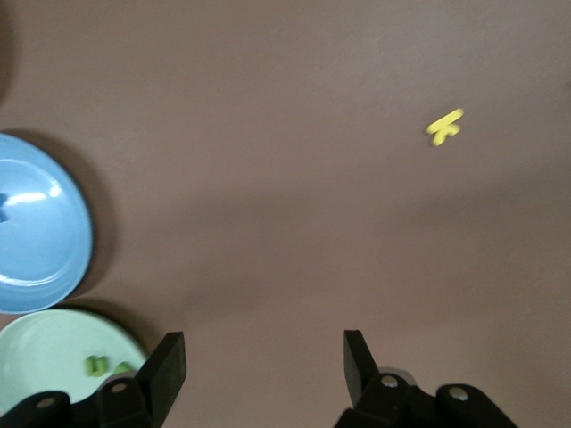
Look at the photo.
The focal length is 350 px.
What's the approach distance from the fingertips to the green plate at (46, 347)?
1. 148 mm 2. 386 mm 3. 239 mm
3
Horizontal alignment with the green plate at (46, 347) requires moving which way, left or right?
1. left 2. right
1
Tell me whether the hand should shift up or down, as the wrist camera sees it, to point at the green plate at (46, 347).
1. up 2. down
2
